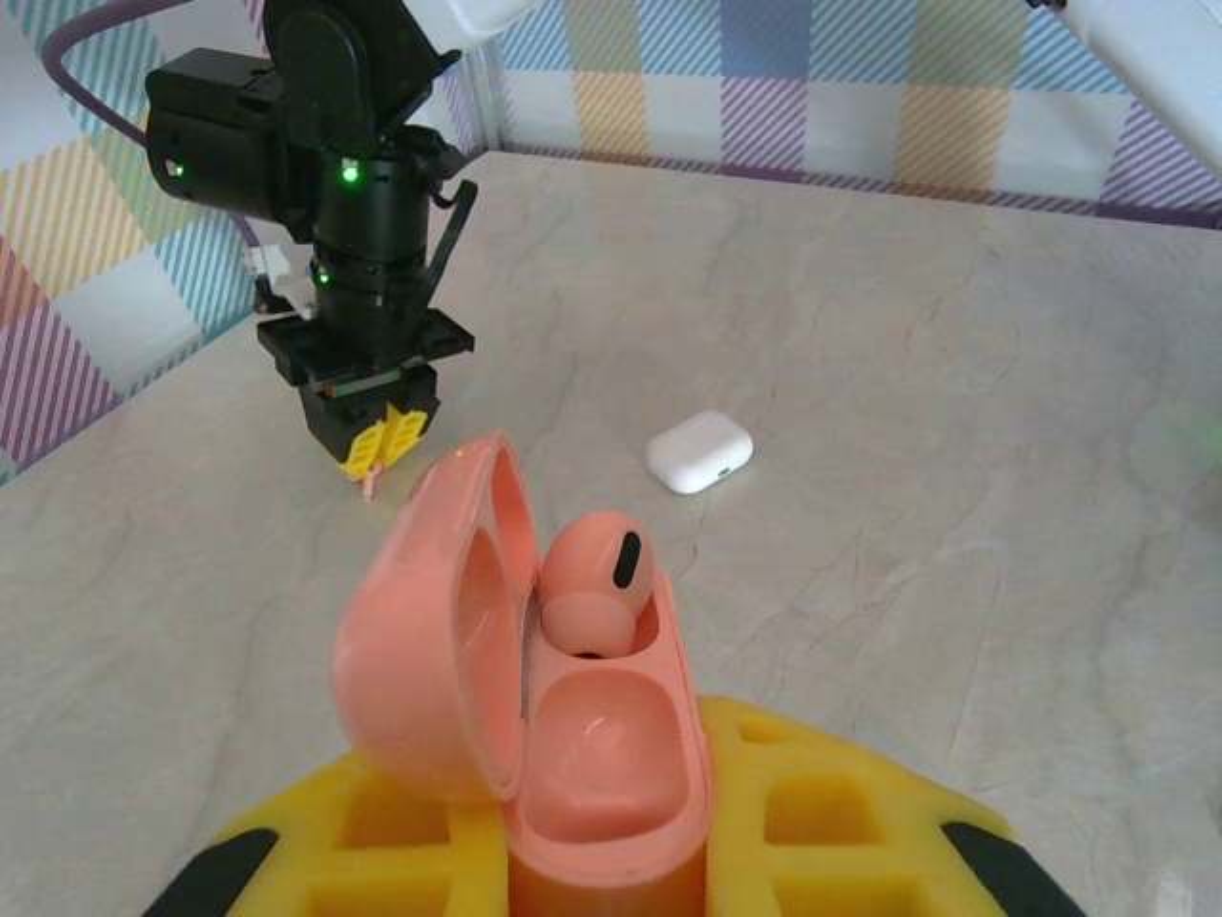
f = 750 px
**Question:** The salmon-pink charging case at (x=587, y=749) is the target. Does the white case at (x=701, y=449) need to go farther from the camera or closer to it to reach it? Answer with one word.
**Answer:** closer

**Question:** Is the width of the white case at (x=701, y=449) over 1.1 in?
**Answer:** yes

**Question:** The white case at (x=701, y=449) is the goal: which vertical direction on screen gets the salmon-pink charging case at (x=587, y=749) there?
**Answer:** up

